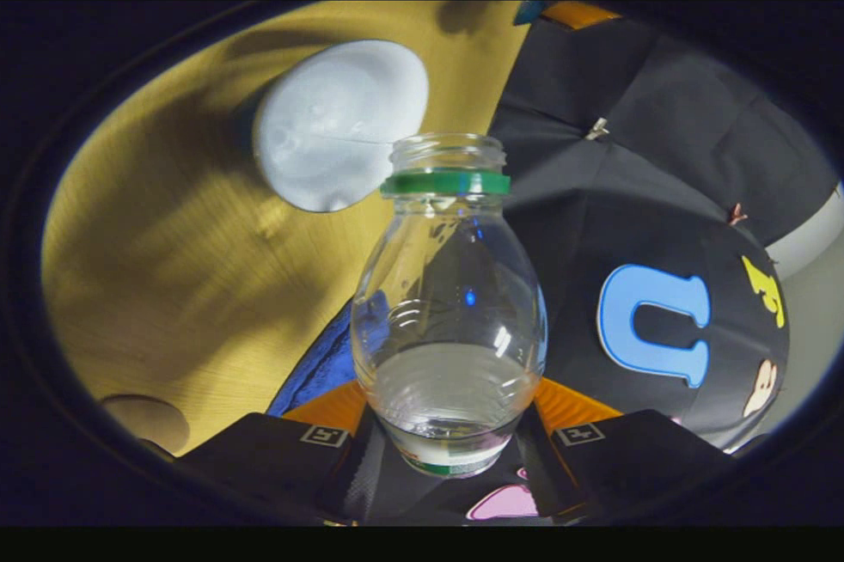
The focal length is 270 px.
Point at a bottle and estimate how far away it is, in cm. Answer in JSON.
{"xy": [449, 314], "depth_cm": 7.4}
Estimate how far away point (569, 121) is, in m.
0.54
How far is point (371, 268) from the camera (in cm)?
8.1
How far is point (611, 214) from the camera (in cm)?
49.4
